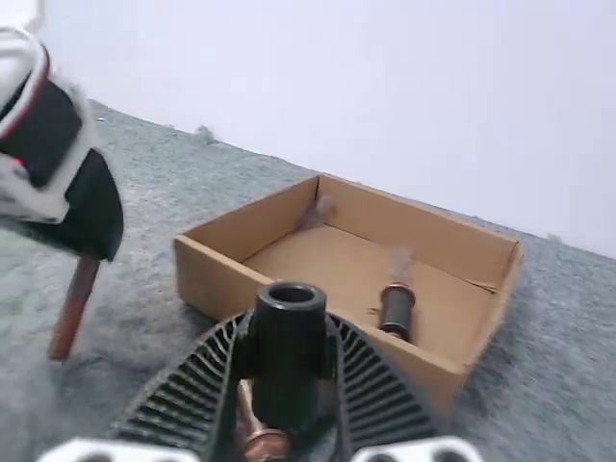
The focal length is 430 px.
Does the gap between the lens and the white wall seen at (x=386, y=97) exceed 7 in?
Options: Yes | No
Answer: Yes
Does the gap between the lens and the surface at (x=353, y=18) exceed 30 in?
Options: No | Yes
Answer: No
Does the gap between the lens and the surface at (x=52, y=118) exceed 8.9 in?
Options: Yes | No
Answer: No
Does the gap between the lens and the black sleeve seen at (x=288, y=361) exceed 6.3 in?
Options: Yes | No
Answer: No
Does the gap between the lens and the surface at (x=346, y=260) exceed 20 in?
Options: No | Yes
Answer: No
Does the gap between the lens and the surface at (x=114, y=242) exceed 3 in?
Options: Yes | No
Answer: Yes
